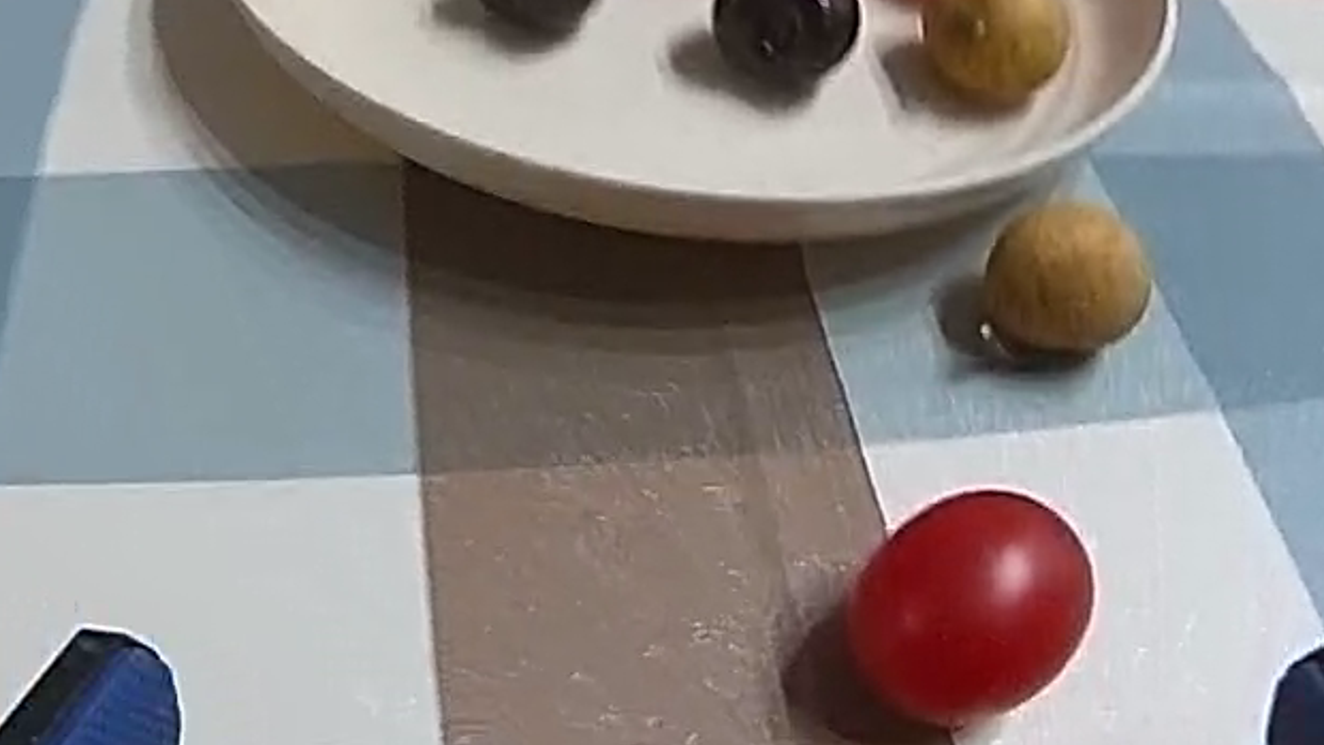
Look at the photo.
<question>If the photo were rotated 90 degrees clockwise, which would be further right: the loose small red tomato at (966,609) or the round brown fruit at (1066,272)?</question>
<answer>the round brown fruit</answer>
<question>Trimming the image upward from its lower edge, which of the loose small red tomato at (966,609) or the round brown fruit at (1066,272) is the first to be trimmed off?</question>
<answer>the loose small red tomato</answer>
